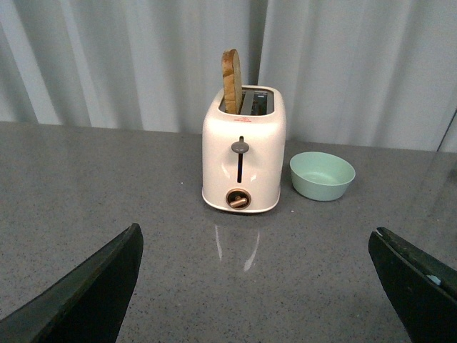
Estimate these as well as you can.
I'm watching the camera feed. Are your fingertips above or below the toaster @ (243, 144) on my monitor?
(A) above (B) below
B
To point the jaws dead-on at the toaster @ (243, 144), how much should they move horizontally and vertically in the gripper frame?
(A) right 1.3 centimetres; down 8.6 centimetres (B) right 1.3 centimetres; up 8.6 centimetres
A
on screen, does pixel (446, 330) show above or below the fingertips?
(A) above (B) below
B
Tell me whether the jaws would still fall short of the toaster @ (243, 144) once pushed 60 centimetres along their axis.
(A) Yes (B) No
B
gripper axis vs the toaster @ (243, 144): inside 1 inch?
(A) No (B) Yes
A
